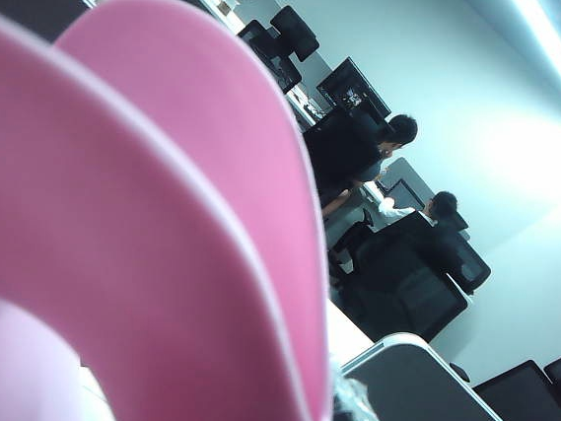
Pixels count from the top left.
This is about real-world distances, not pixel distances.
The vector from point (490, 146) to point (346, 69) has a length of 1.52 metres.
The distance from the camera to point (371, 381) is 0.53 metres.
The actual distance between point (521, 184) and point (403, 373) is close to 4.06 metres.
